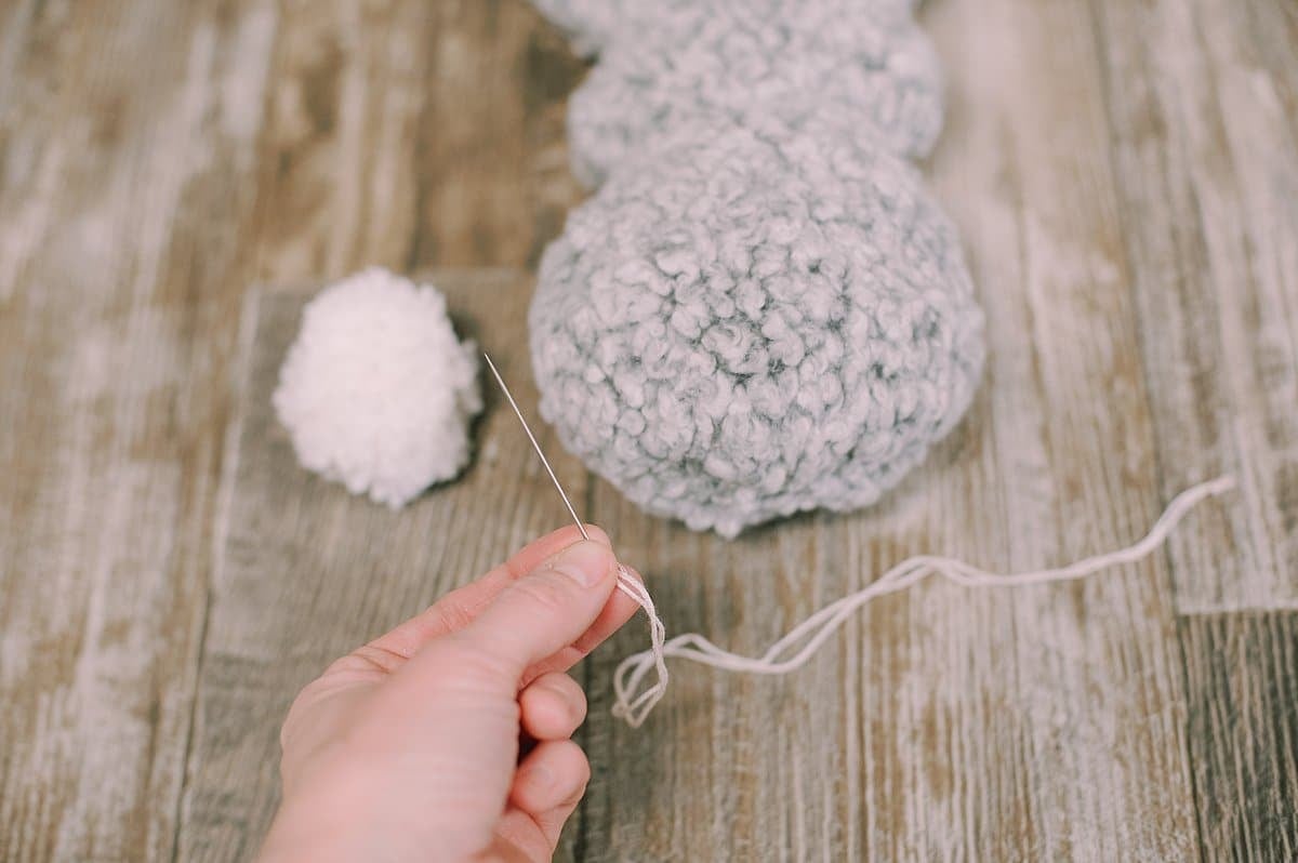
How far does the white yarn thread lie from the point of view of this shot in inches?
about 17.2 inches
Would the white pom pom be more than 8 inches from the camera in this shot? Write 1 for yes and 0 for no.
1
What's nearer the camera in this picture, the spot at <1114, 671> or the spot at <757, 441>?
the spot at <757, 441>
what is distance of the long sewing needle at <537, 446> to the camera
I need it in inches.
about 15.3 inches
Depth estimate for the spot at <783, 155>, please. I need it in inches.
about 15.6 inches
